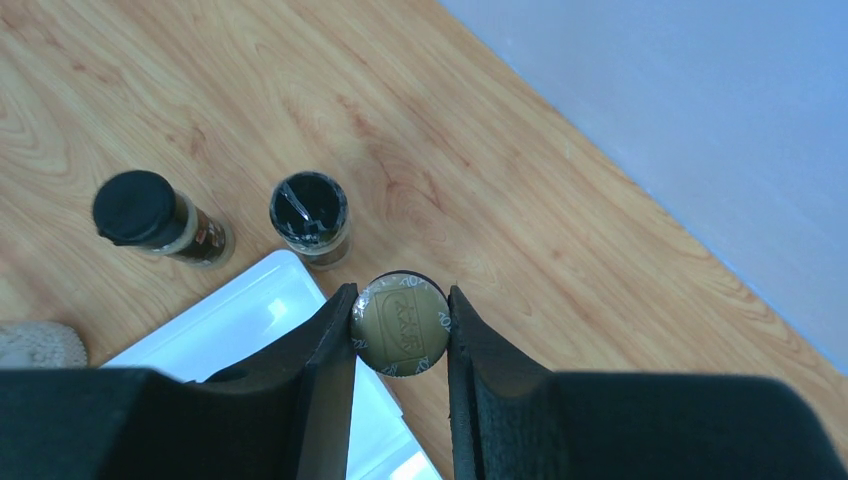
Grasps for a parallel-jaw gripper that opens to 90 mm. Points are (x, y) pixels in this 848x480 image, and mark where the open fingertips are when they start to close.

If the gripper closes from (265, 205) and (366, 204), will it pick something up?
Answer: Yes

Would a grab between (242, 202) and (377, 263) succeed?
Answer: Yes

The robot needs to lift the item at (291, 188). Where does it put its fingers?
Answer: [[267, 246], [362, 196]]

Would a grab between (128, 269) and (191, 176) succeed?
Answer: Yes

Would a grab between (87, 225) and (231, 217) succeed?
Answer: Yes

